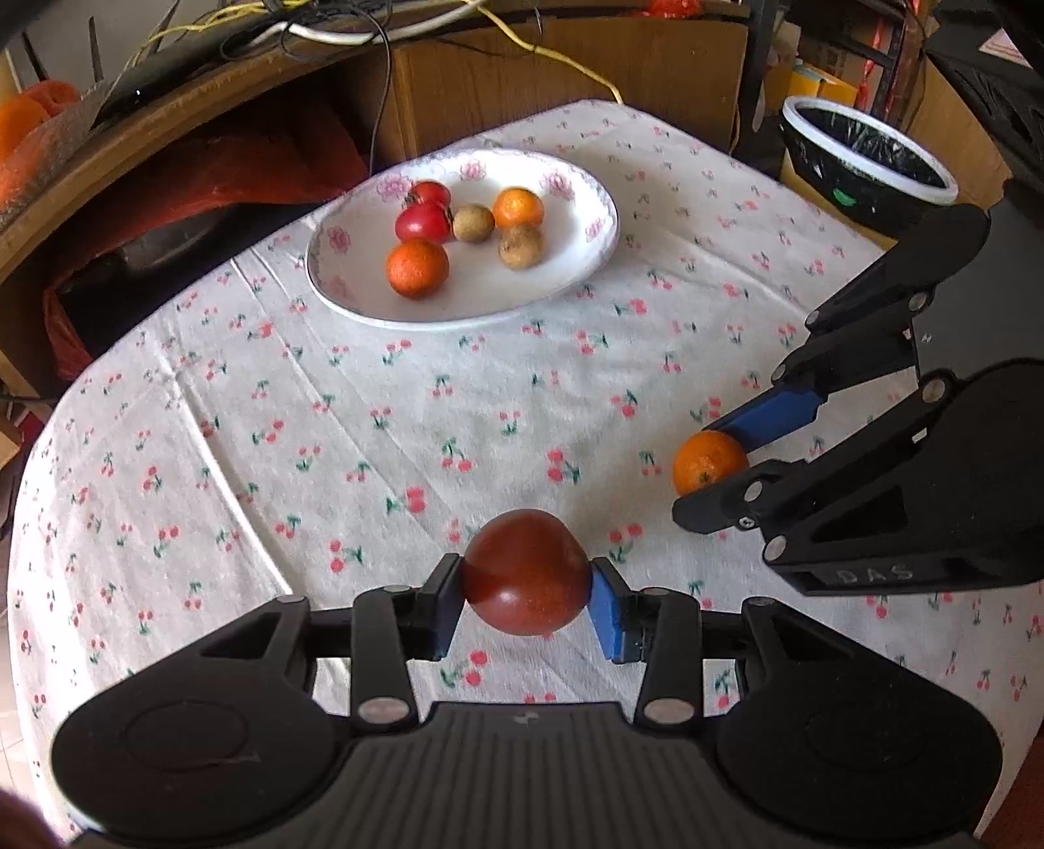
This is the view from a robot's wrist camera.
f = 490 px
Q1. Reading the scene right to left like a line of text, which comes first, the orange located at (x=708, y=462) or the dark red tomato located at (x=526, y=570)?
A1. the orange

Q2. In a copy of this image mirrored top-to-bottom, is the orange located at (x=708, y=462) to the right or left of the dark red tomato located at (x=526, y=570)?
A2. right

